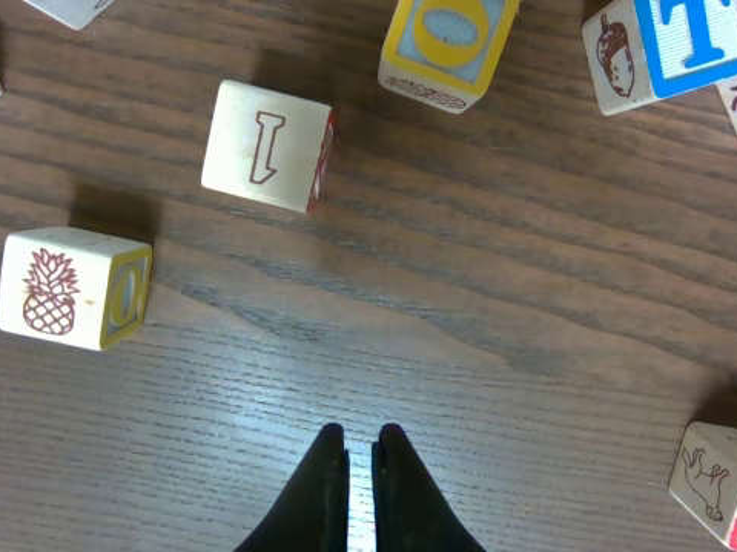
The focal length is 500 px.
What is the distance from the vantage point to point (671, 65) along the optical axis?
132mm

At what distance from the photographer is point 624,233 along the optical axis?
0.558 ft

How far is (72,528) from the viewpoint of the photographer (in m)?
0.18

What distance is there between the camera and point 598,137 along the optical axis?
0.17m

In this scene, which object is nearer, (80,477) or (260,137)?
(260,137)

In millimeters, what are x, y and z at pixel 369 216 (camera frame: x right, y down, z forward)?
(0, -20, 167)

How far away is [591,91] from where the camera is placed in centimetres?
16.2

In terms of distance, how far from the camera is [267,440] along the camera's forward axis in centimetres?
18.0

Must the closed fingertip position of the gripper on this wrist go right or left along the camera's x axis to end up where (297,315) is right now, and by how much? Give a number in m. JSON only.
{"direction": "left", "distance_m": 0.022}

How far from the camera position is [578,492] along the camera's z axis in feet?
0.61

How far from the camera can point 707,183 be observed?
16.8 cm

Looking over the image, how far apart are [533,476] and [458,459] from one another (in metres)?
0.03

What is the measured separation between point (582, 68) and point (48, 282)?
0.575 ft

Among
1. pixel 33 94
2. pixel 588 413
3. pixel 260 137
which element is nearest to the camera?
pixel 260 137

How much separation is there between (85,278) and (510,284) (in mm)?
133

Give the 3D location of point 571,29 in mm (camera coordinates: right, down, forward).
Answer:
(65, -78, 159)

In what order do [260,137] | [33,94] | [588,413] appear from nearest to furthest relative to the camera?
[260,137]
[33,94]
[588,413]

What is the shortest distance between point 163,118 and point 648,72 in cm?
14.4

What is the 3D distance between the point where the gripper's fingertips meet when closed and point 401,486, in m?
0.03

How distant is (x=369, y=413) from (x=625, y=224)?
0.359ft

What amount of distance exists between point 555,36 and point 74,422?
8.33 inches

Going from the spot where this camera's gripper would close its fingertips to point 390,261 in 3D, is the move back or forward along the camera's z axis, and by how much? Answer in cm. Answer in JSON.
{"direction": "forward", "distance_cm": 7.5}

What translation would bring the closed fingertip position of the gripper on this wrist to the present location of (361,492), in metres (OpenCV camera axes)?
(0.000, 0.046, 0.089)

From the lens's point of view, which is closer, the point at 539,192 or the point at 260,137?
the point at 260,137

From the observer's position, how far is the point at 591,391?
7.06 inches

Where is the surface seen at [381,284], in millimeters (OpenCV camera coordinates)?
(4, 3, 171)

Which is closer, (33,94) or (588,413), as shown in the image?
(33,94)
